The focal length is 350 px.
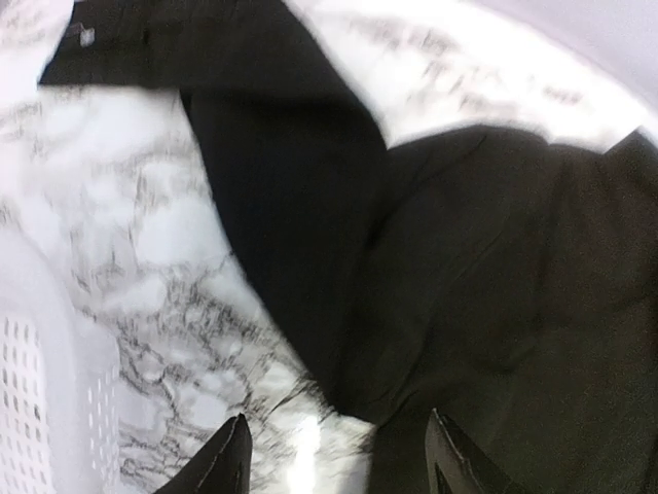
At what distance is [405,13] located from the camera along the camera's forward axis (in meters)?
0.224

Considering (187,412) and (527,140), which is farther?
(527,140)

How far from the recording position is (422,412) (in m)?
0.176

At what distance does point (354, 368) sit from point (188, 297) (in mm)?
96

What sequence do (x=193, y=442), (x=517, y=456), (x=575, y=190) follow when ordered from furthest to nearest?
(x=575, y=190) → (x=517, y=456) → (x=193, y=442)

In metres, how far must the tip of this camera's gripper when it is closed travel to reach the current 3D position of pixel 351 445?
0.100

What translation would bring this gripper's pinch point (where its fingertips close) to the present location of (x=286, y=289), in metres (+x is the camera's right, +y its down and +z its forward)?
(-0.026, -0.035, 0.083)

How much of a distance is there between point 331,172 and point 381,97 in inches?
2.92

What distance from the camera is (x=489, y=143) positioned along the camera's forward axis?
206 millimetres

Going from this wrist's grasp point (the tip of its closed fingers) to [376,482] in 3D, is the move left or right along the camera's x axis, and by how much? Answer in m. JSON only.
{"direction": "right", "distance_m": 0.023}

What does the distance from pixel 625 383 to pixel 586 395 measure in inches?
2.08

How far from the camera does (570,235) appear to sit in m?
0.209

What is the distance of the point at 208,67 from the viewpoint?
169 mm

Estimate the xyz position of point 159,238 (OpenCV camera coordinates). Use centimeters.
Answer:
(-9.7, -0.9, 17.5)

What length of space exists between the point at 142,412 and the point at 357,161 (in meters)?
0.184

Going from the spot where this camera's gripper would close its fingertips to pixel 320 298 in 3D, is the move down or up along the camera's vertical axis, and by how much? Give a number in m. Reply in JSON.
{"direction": "up", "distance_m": 0.030}

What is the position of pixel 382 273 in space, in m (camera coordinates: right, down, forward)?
(0.025, 0.010, 0.179)

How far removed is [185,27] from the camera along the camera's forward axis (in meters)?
0.175

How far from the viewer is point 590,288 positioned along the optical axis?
0.208 m

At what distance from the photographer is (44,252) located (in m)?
0.160

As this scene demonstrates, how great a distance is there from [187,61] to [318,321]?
0.167 m

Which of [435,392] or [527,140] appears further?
[527,140]

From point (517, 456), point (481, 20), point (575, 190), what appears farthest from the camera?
point (481, 20)

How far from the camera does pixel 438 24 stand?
8.98 inches

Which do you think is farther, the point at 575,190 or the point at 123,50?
the point at 575,190

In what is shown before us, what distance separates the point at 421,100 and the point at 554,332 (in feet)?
0.594

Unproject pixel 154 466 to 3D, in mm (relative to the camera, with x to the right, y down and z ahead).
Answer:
(-104, 122, 155)
